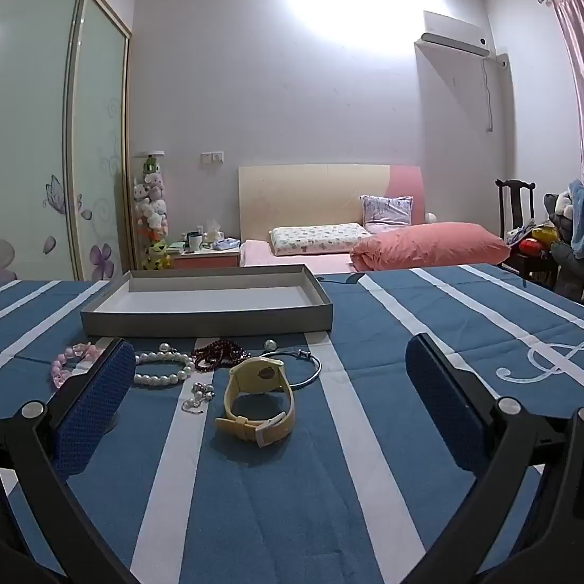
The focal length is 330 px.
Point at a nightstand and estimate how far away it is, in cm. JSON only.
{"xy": [208, 257], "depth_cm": 216.2}
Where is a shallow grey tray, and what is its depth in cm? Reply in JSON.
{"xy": [252, 301], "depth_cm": 51.1}
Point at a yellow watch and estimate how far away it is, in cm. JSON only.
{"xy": [258, 375], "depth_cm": 25.8}
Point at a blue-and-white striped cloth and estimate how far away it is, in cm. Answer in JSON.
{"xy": [343, 503], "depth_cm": 14.7}
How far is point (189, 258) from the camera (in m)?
2.154
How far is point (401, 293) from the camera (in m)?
0.507
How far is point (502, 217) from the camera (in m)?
2.153
